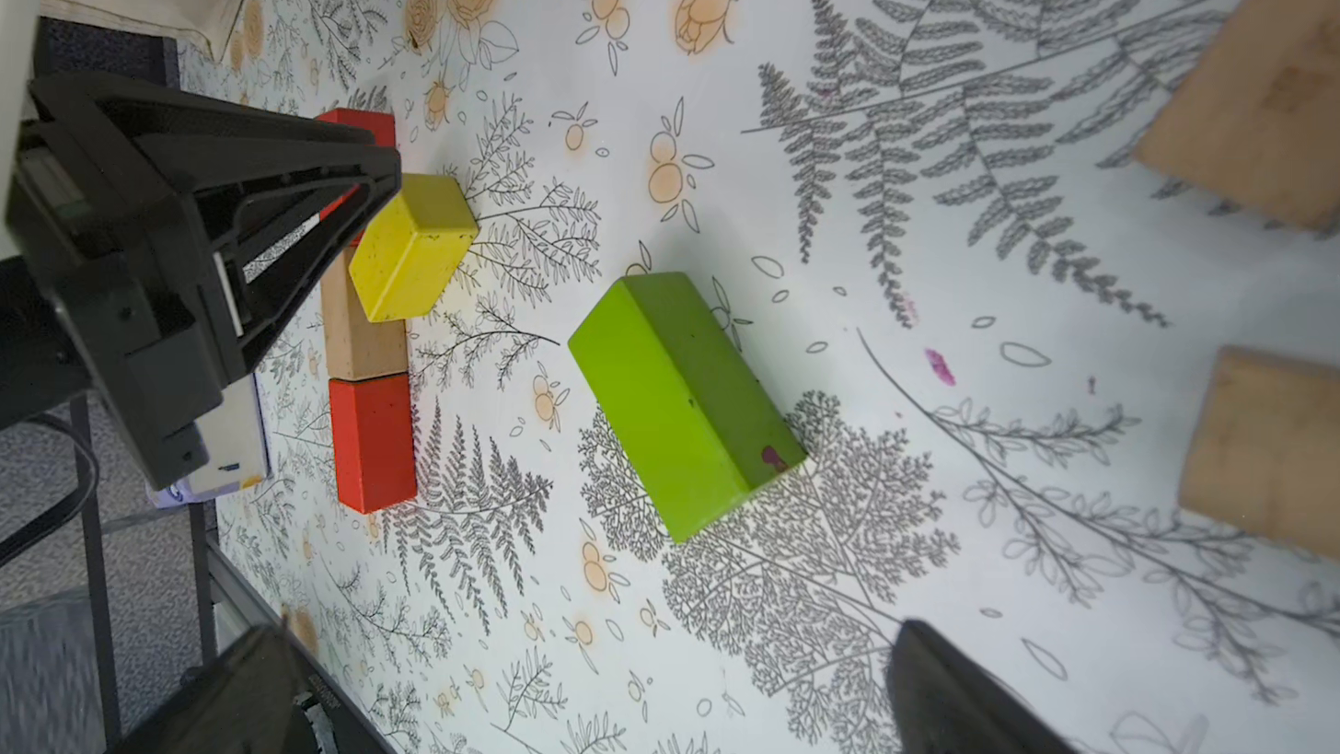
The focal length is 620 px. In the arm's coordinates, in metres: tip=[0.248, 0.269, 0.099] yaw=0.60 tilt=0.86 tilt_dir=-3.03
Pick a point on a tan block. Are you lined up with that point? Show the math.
Tan block: pixel (361, 336)
Where the gripper would land if lowered straight down: (841, 491)
Gap right in the image ~ -0.217 m
Gap up in the image ~ 0.015 m
Image right, in the arm's axes = (cos(yaw), sin(yaw)) = (cos(0.60), sin(0.60)) = (0.825, 0.565)
Image up, in the arm's axes = (-sin(yaw), cos(yaw)) = (-0.565, 0.825)
Move = gap right * image right + gap up * image up = -0.217 * (0.825, 0.565) + 0.015 * (-0.565, 0.825) = (-0.188, -0.110) m
Goal = tip + move = (0.248, 0.269) + (-0.188, -0.110) = (0.060, 0.159) m
Length of the move = sqrt((-0.188)**2 + (-0.110)**2) = 0.218 m
Lined up (within 0.02 m)? 0.218 >= 0.02, so no
